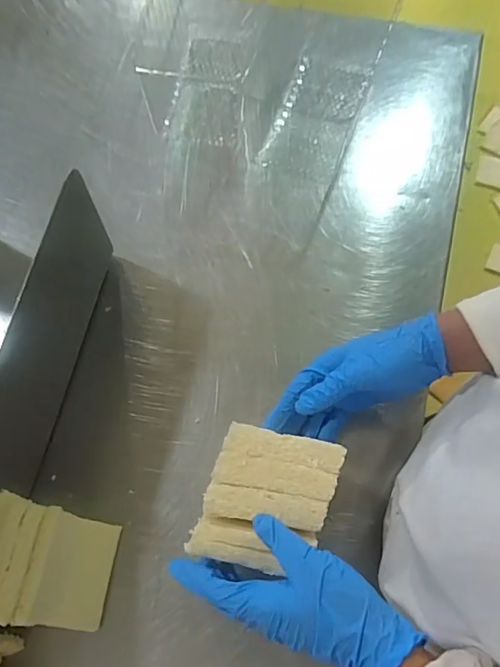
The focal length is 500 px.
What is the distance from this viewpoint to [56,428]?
19.82 inches

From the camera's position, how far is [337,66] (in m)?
0.687

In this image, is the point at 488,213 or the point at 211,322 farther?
the point at 488,213

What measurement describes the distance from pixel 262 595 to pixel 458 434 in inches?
7.58

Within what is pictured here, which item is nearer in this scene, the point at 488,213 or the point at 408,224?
the point at 408,224

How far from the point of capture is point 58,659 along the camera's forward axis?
40.6 centimetres

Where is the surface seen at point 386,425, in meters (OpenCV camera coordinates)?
(0.134, 0.098, 0.500)

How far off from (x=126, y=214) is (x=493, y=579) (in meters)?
0.507

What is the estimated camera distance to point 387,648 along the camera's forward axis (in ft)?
0.942

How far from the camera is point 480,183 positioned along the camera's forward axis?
1671 millimetres

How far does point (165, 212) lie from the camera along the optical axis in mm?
600

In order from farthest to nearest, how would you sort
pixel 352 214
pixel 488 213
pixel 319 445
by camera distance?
pixel 488 213 → pixel 352 214 → pixel 319 445

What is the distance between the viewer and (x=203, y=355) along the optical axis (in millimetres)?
529

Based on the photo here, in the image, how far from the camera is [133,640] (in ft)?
1.373

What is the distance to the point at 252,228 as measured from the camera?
58.9 centimetres

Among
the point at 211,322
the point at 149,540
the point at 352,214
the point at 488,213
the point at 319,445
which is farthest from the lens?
the point at 488,213

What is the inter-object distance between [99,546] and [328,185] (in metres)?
0.463

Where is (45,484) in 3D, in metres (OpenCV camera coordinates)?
(-0.204, 0.153, 0.471)

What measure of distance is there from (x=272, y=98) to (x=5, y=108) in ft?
1.062

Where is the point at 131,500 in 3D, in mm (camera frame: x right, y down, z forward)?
(-116, 165, 462)

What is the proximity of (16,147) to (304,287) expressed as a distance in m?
0.382

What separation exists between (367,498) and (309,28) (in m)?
0.578

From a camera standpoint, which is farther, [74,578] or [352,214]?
[352,214]
